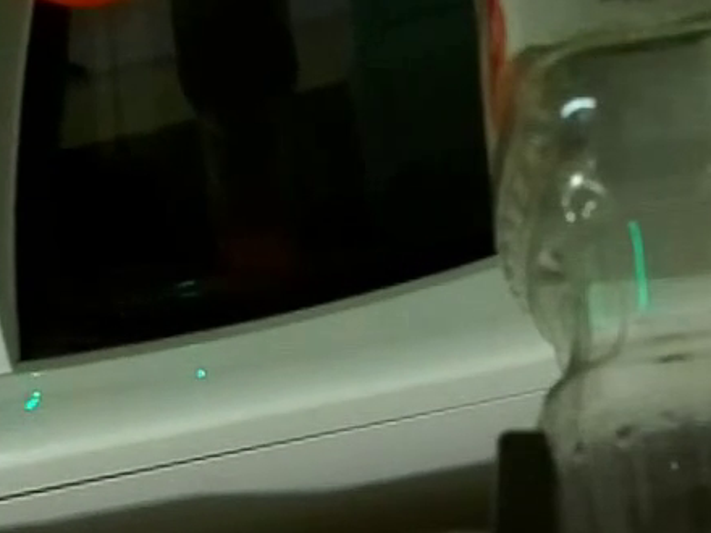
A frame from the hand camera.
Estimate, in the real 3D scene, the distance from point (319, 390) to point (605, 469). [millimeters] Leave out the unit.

196

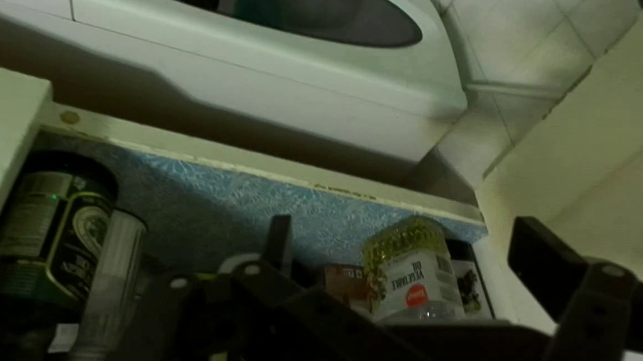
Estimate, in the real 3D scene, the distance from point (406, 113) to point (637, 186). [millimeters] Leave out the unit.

215

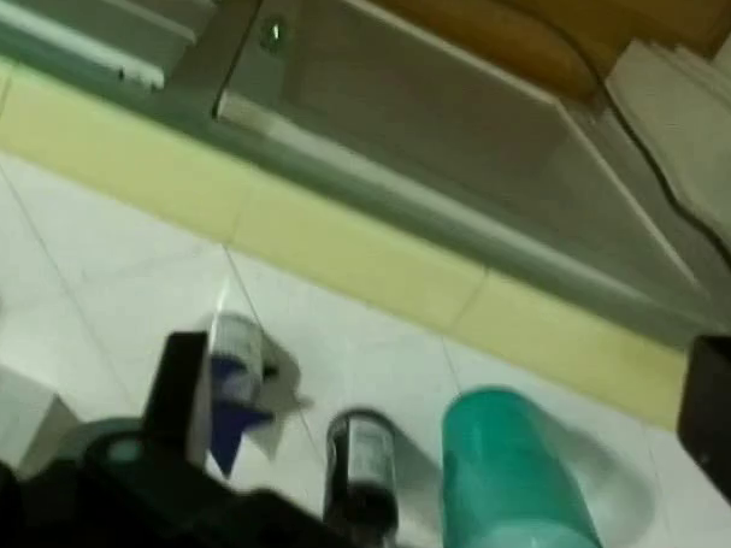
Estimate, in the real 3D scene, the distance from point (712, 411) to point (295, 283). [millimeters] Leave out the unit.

582

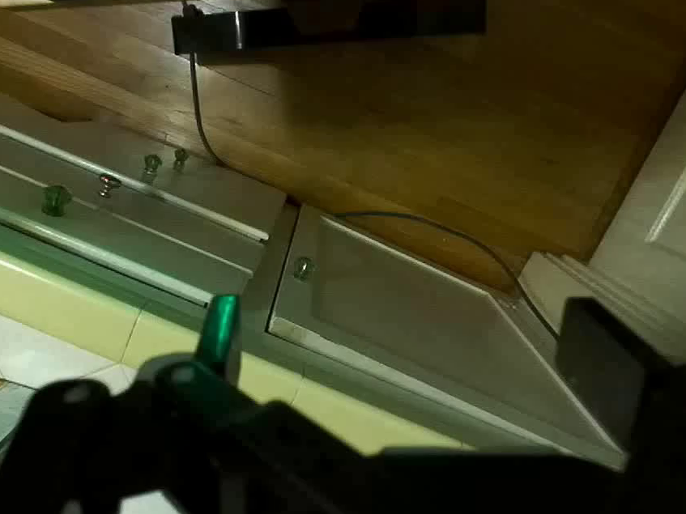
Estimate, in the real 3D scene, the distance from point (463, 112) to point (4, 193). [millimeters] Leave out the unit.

1261

